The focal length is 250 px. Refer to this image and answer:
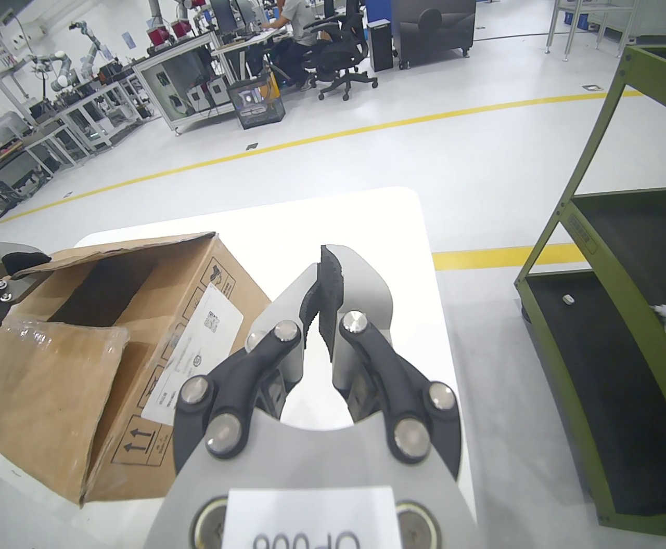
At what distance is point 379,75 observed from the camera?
275.3cm

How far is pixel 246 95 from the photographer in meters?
2.48

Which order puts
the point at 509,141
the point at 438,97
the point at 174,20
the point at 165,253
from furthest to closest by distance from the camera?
the point at 174,20 > the point at 438,97 > the point at 509,141 > the point at 165,253

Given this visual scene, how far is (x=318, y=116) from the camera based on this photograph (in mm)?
2413

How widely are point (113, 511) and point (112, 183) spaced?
3436 mm

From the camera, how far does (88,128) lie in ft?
11.75

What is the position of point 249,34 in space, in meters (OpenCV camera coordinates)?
(-0.790, -2.473, 2.532)

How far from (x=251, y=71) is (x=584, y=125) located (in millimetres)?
2936

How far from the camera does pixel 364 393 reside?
0.261 feet

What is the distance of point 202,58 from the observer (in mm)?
2869

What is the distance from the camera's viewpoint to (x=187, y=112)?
302.3 cm

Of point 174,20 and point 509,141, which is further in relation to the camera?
point 174,20

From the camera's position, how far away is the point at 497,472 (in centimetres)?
61.8

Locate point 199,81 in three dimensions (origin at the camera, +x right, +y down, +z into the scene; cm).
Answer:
(-145.8, -216.0, 282.7)

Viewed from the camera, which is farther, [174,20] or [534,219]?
[174,20]

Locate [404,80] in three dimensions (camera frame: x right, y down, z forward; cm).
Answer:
(83.3, -191.2, 248.8)

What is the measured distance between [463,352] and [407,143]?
4.837 feet

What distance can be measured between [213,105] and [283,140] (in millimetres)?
1375

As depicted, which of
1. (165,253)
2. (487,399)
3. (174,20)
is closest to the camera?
(165,253)

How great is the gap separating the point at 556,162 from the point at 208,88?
11.041ft

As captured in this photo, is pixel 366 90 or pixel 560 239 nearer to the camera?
pixel 560 239

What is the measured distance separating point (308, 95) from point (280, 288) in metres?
3.15

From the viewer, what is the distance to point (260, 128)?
8.440 ft
